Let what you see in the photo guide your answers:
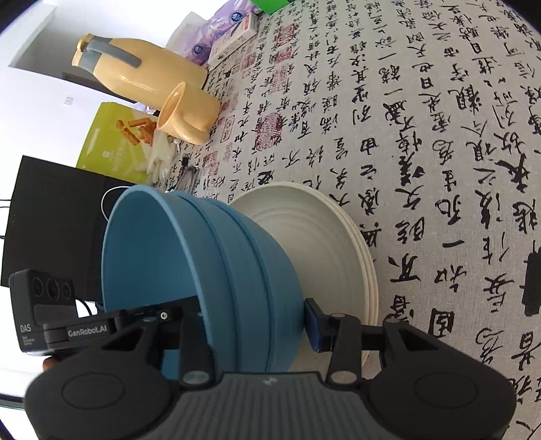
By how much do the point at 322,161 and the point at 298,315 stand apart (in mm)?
148

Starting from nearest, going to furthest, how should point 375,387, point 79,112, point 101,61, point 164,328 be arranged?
1. point 375,387
2. point 164,328
3. point 101,61
4. point 79,112

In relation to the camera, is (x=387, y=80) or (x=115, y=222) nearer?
(x=115, y=222)

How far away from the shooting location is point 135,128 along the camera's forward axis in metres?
0.487

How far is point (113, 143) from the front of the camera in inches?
17.60

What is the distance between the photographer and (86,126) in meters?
1.805

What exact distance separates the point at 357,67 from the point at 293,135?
10.4 centimetres

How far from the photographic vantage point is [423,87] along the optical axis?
151 mm

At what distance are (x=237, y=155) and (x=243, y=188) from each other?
0.054 m

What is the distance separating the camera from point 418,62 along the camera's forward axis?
15.2 cm

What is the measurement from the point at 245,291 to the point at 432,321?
123 millimetres

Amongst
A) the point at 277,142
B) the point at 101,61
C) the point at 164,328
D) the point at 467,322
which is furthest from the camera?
the point at 101,61

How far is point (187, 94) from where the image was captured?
1.055 ft

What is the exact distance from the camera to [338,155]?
20.3 cm

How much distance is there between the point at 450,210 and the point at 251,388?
0.159 meters

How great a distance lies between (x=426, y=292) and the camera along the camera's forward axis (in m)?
0.139

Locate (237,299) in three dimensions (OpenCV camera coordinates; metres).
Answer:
(-0.013, 0.020, 0.091)

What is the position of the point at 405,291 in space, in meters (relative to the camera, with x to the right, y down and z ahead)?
(0.090, 0.031, 0.150)

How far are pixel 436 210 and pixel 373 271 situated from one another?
0.210 feet

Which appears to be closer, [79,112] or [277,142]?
[277,142]

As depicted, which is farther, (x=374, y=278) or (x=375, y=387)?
(x=374, y=278)

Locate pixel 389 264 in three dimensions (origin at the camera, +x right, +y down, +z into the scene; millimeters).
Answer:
(82, 14, 161)

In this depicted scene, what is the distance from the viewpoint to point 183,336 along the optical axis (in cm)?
7.7
